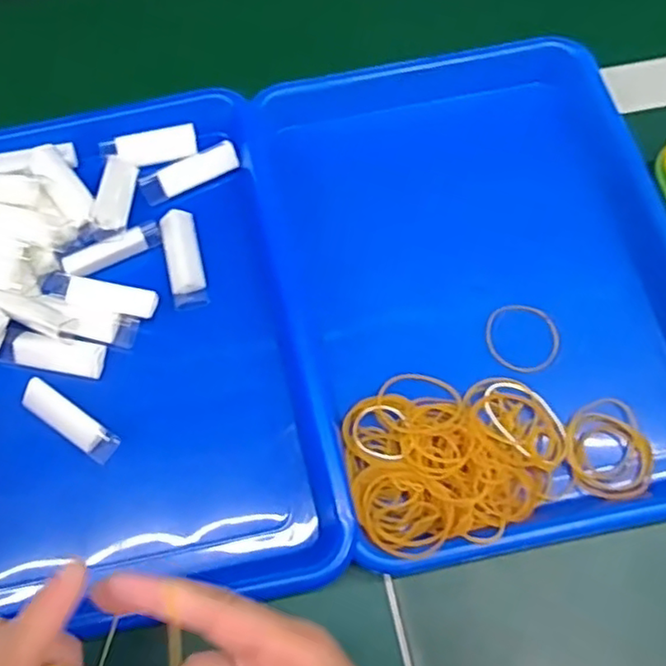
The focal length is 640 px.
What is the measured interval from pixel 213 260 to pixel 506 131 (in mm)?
214

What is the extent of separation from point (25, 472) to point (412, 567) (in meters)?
0.233

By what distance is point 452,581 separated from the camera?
380 mm

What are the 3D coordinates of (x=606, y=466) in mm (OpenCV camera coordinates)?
(160, 80, 396)

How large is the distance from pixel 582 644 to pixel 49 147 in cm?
45.4

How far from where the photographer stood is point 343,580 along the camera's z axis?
1.201 feet

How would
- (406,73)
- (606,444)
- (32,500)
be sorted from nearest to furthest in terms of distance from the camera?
(32,500), (606,444), (406,73)

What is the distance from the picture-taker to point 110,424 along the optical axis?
1.263 feet

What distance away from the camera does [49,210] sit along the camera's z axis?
16.25 inches

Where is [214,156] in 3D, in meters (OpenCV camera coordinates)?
(-0.083, -0.122, 0.448)

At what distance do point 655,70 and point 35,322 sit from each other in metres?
0.507

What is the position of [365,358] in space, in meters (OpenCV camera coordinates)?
(0.020, 0.017, 0.413)

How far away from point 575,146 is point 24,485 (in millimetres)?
415

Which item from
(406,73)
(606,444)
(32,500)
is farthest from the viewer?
(406,73)

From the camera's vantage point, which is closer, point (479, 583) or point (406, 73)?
point (479, 583)

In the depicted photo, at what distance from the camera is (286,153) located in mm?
432

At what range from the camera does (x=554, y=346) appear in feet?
1.387

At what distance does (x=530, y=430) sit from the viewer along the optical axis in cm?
39.5

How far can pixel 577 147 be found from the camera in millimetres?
452

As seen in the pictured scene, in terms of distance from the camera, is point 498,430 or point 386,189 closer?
point 498,430

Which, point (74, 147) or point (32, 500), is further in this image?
point (74, 147)

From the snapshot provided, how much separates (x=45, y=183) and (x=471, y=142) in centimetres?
28.5

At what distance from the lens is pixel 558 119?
0.458 meters
